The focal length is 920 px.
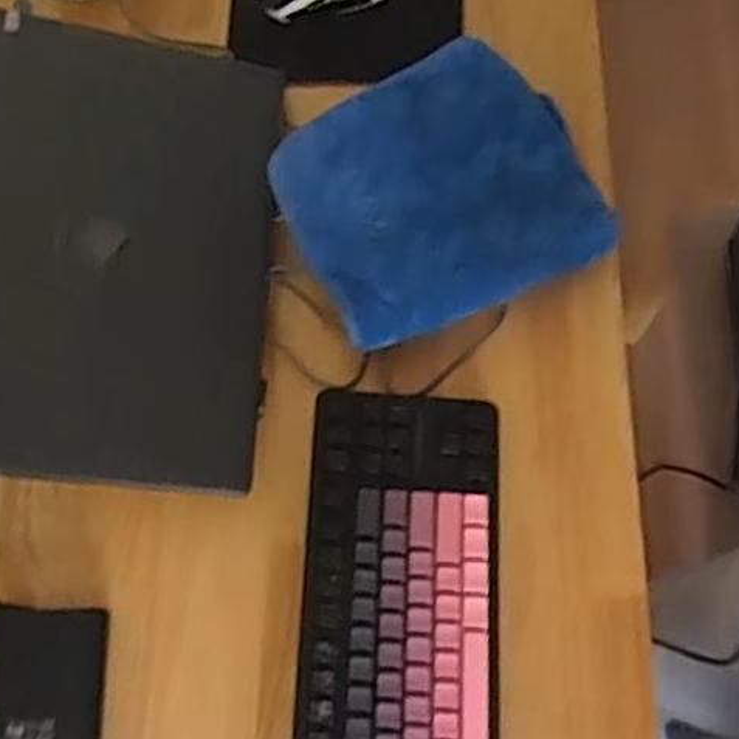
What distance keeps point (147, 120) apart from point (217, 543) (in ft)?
1.134

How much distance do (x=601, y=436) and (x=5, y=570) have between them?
451 millimetres

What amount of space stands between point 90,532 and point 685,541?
903 mm

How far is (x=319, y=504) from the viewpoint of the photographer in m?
0.634

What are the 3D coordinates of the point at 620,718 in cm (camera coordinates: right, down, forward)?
(16.9, 23.5, 61.2)

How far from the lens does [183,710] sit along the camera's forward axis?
0.635 metres

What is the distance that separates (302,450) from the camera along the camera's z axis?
2.248 ft

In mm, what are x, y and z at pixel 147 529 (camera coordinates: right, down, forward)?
(-160, 116, 667)

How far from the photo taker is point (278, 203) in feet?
2.397

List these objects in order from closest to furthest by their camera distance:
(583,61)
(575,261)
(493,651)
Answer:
(493,651) → (575,261) → (583,61)

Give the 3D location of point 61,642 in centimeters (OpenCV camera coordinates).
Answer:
(-21.4, 18.9, 63.7)

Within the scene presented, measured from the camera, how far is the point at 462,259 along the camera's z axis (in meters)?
0.688

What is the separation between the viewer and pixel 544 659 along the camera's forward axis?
620 mm

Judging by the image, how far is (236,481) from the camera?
68.1 cm

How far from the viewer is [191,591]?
0.659m

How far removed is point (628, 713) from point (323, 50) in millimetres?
609

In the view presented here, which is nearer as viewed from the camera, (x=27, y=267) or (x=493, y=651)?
(x=493, y=651)

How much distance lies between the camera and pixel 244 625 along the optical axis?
652 mm

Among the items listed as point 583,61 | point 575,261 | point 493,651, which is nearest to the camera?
point 493,651

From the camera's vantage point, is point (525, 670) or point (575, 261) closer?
point (525, 670)

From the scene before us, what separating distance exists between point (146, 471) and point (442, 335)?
239 mm

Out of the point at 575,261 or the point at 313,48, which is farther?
the point at 313,48

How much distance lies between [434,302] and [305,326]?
10.7 cm
